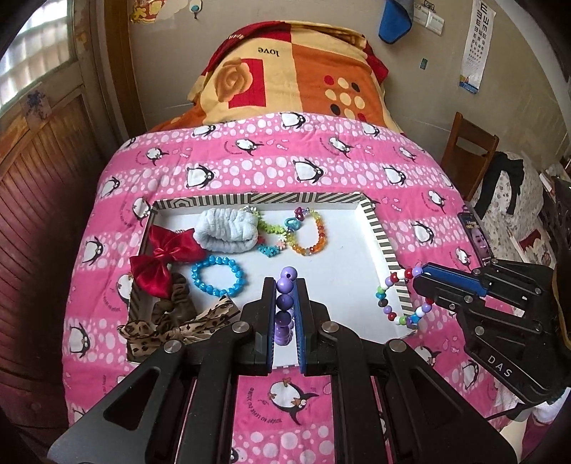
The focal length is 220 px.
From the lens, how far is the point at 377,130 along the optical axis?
0.464m

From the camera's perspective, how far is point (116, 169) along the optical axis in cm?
33.9

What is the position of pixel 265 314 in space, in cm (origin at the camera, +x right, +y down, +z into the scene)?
(-0.7, 3.5, 9.1)

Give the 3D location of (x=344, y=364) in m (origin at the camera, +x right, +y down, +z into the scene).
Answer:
(0.020, 0.043, 0.062)

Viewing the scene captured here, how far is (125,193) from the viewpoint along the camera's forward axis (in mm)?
310

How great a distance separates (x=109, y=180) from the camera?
325 mm

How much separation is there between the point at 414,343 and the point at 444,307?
0.166 m

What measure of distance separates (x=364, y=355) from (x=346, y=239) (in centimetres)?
26.9

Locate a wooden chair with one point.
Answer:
(471, 154)

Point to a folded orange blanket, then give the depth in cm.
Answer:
(296, 82), 44.8 cm

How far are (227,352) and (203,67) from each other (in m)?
0.747

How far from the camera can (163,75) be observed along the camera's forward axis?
1.618ft

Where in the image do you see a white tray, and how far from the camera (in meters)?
[378, 232], 0.303 meters

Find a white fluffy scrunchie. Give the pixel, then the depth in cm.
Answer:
(228, 232), 27.0 cm

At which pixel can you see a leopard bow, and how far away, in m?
(142, 332), 0.167 m

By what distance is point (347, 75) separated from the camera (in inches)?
18.61

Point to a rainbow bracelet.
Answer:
[311, 243]

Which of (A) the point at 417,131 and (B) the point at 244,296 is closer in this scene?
(B) the point at 244,296

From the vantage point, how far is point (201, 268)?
0.877 ft

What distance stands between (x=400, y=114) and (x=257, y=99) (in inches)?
25.61

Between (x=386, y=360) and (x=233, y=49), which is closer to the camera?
(x=386, y=360)

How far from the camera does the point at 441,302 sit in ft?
0.399

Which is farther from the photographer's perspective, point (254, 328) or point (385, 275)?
point (385, 275)
